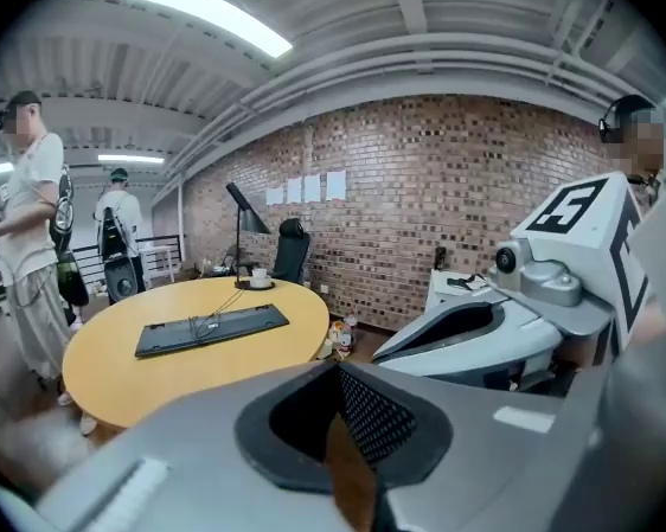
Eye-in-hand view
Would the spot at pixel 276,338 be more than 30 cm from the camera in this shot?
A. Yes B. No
A. Yes
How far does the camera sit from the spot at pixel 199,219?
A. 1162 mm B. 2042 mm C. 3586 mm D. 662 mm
C. 3586 mm
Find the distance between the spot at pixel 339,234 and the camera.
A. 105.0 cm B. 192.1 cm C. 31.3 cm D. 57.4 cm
B. 192.1 cm
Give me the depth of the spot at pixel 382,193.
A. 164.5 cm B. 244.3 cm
A. 164.5 cm
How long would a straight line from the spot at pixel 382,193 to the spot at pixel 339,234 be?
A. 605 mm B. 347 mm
A. 605 mm
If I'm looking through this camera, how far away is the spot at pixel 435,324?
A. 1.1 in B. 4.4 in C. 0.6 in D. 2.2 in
B. 4.4 in
